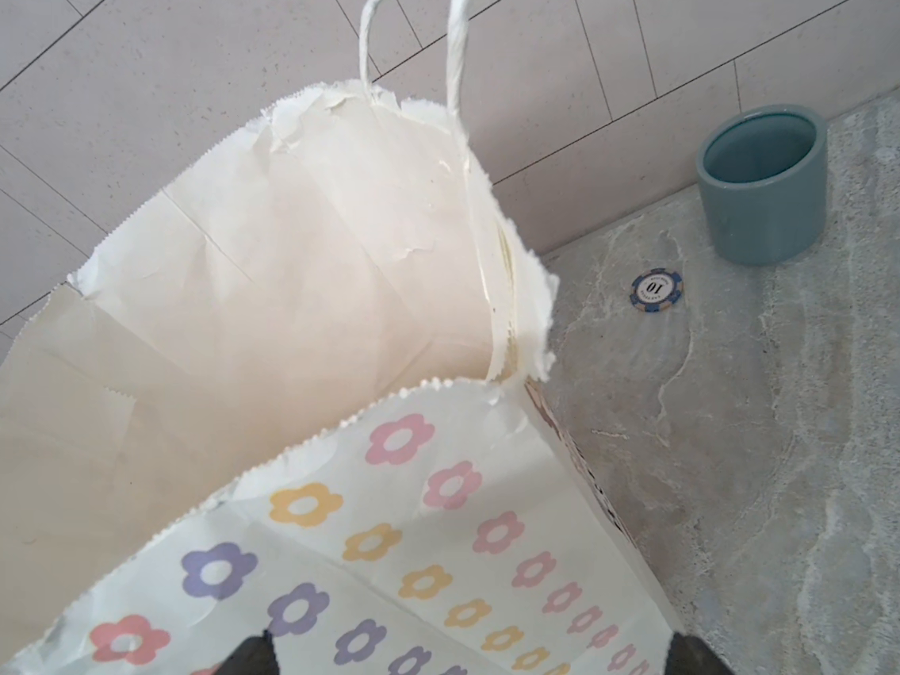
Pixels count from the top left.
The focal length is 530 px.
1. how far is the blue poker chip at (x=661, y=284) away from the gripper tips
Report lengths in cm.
37.4 cm, roughly.
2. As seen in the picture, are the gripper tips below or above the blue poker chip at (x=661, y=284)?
In the picture, the gripper tips are below the blue poker chip at (x=661, y=284).
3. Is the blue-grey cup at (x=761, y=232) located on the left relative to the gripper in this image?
no
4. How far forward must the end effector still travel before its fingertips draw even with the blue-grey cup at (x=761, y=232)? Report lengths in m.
That'd be 0.293 m.
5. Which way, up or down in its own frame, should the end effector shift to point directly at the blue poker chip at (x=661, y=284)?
The gripper should go down.
